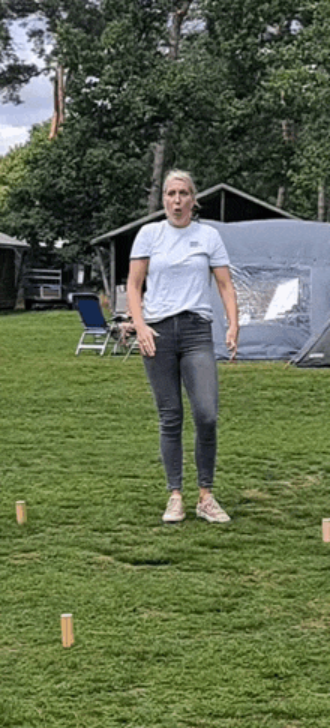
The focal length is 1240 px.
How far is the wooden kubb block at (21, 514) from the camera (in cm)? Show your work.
Edges: (20, 500), (21, 525)
True span ≈ 13.6 cm
Span in pixels = √((21 - 20)² + (525 - 500)²) = 25 px
Depth = focal length · true span / span in pixels = 1240 · 13.6 / 25 = 674.6 cm
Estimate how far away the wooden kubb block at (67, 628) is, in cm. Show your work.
Edges: (66, 613), (68, 648)
True span ≈ 12.8 cm
Span in pixels = √((68 - 66)² + (648 - 613)²) = 35 px
Depth = focal length · true span / span in pixels = 1240 · 12.8 / 35 = 453.5 cm
